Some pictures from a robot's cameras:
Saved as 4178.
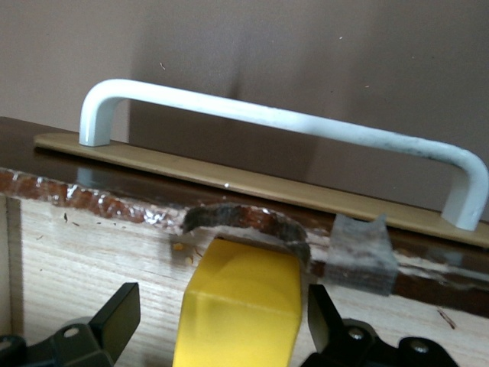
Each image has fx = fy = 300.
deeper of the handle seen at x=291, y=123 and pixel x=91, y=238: pixel x=91, y=238
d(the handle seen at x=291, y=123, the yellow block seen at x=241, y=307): 7.6 centimetres
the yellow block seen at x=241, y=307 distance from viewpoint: 11.9 centimetres
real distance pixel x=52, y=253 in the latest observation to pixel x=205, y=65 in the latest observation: 18.2 centimetres
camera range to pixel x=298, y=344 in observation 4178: 17.9 centimetres
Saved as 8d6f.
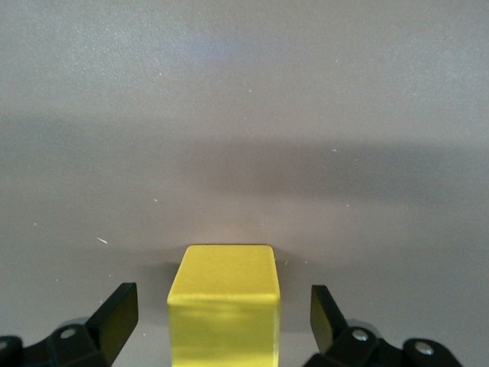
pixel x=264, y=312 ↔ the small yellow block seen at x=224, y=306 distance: 1.7 centimetres
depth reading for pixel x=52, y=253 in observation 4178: 18.4 centimetres
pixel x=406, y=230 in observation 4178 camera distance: 11.1 centimetres
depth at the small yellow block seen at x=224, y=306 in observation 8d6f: 12.8 centimetres
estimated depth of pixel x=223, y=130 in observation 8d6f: 15.6 centimetres
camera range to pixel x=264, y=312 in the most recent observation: 12.8 centimetres
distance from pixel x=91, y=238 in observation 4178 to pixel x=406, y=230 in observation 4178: 16.9 centimetres
